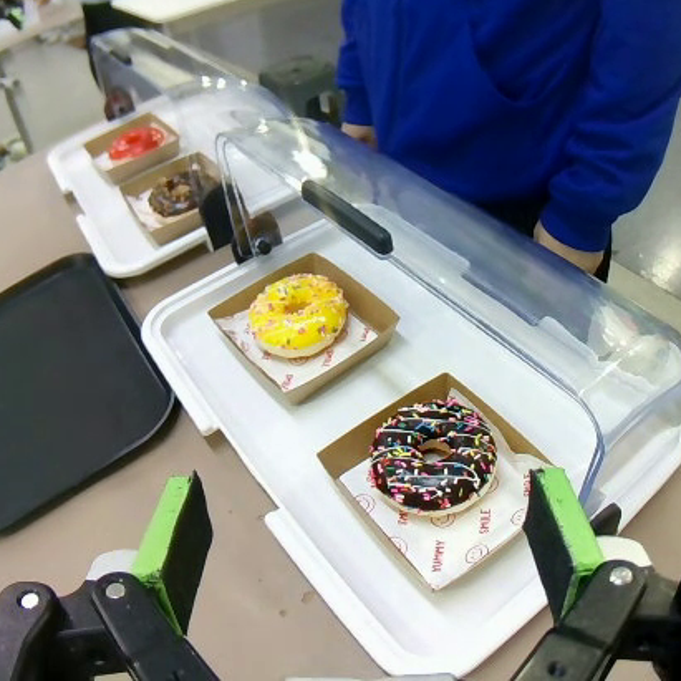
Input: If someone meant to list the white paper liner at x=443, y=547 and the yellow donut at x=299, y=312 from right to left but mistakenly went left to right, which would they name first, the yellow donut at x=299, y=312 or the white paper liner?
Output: the yellow donut
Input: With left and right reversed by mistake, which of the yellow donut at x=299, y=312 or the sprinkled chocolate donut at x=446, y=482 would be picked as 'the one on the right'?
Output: the yellow donut
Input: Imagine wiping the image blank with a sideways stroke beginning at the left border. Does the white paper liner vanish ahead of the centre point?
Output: no
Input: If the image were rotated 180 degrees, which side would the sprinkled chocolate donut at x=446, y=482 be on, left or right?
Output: left
